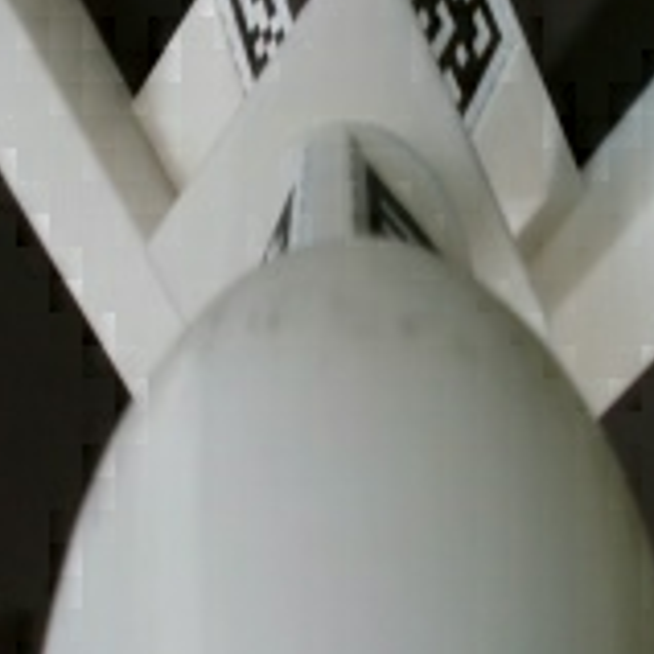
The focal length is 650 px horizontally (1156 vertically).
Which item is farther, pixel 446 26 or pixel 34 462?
pixel 34 462

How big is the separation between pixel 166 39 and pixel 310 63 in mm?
77

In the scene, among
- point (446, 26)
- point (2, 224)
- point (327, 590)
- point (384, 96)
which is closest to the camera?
point (327, 590)

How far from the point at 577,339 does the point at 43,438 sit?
0.533 feet

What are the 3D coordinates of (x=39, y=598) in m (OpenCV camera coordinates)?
(-0.100, 0.053, 0.227)

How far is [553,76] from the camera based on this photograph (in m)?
0.17

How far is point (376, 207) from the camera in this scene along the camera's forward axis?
3.02 inches

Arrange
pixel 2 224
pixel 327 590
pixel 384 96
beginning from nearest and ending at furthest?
pixel 327 590, pixel 384 96, pixel 2 224

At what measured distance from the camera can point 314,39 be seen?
0.371 feet

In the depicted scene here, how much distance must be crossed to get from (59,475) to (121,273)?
74 mm

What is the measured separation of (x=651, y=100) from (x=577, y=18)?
2.2 centimetres

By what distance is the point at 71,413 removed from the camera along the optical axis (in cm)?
20.8

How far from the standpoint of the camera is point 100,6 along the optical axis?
0.18 metres

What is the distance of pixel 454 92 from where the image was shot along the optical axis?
0.15 meters

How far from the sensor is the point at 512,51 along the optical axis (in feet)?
0.53

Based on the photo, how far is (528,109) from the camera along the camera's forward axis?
16.3 cm

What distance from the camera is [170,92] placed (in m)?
0.17

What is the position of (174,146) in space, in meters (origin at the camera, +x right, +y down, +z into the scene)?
(-0.041, -0.027, 0.173)

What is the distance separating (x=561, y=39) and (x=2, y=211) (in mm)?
161

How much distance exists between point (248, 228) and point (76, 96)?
6.1 cm

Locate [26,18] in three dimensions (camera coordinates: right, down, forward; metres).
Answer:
(-0.070, -0.040, 0.150)

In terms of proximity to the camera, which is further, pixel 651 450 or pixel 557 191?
pixel 651 450
